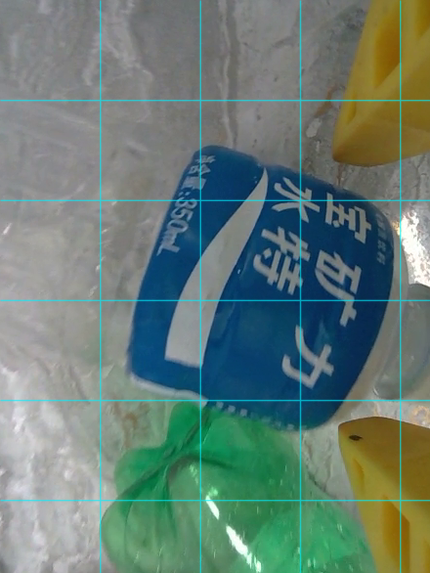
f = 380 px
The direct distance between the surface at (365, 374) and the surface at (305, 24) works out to 10.4 cm.
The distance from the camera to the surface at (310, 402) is 7.8 cm.
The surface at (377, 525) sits 7.0 cm from the camera.
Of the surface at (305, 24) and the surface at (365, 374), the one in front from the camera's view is the surface at (365, 374).
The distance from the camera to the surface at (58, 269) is 13.5 cm.
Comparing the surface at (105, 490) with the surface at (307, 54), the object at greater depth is the surface at (105, 490).
